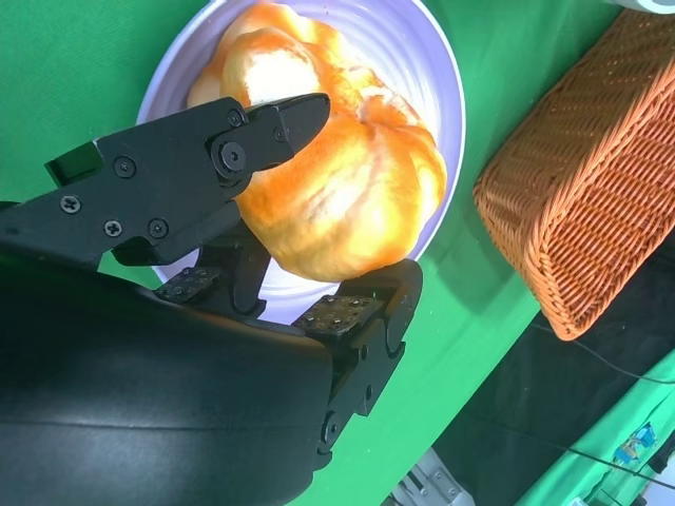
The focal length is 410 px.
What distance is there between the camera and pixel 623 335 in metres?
0.757

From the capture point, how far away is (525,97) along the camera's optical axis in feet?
1.008

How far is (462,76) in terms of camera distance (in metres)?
0.267

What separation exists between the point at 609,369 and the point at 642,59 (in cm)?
65.0

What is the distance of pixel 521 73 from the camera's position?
0.965ft

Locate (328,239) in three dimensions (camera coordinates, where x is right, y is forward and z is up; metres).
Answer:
(-0.005, 0.152, 0.005)

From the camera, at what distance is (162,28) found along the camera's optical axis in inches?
6.76

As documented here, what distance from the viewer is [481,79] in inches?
10.87

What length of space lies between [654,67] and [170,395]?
1.046 feet

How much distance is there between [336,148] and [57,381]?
0.110m

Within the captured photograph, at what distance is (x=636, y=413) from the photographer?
0.710 meters

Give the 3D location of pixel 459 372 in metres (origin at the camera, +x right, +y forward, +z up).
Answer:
(0.125, 0.434, -0.128)

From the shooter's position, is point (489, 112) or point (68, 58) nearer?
point (68, 58)

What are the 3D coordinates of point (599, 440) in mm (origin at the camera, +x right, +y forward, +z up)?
(447, 704, -327)

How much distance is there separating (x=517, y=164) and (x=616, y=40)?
12.8cm

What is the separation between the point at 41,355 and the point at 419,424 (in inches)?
16.95

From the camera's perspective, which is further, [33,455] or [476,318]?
[476,318]

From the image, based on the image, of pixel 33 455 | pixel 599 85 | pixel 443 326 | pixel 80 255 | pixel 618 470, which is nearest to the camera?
pixel 33 455

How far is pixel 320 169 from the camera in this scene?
0.146 metres

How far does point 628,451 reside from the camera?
74.2 cm

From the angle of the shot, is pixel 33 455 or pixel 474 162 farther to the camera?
pixel 474 162

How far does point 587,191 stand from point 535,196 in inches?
6.86

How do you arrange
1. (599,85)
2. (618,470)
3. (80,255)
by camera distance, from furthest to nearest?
1. (618,470)
2. (599,85)
3. (80,255)
